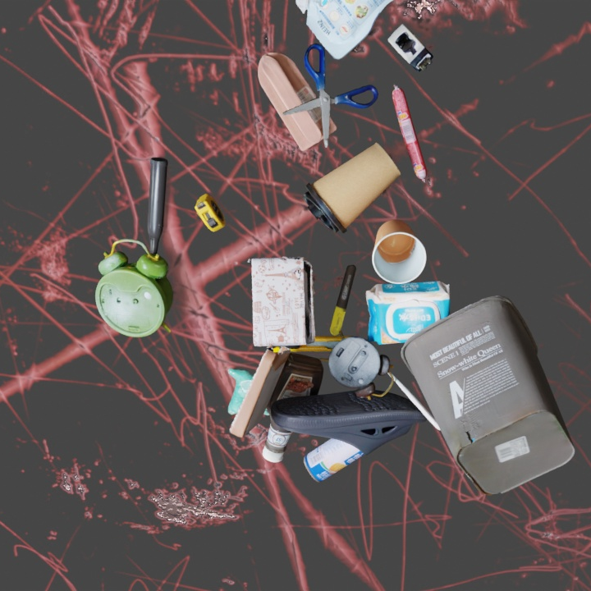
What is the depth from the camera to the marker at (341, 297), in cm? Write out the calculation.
Opposite edges: (350, 265), (334, 337)
Actual span across the view ≈ 12.0 cm
Span in pixels = √((350 - 334)² + (337 - 265)²) = 74 px
Focal length ≈ 750 px
Depth = focal length × actual span / span in pixels = 750 × 12.0 / 74 = 121.6 cm
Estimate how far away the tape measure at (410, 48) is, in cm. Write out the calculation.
Opposite edges: (393, 31), (427, 66)
Actual span across the view ≈ 7.0 cm
Span in pixels = √((427 - 393)² + (66 - 31)²) = 49 px
Depth = focal length × actual span / span in pixels = 750 × 7.0 / 49 = 107.1 cm
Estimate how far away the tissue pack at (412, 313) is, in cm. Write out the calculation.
Opposite edges: (367, 309), (450, 309)
Actual span across the view ≈ 13.3 cm
Span in pixels = 450 - 367 = 83 px
Depth = focal length × actual span / span in pixels = 750 × 13.3 / 83 = 120.2 cm
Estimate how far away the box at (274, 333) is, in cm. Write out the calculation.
Opposite edges: (266, 258), (242, 438)
Actual span across the view ≈ 27.4 cm
Span in pixels = √((266 - 242)² + (438 - 258)²) = 182 px
Depth = focal length × actual span / span in pixels = 750 × 27.4 / 182 = 112.9 cm
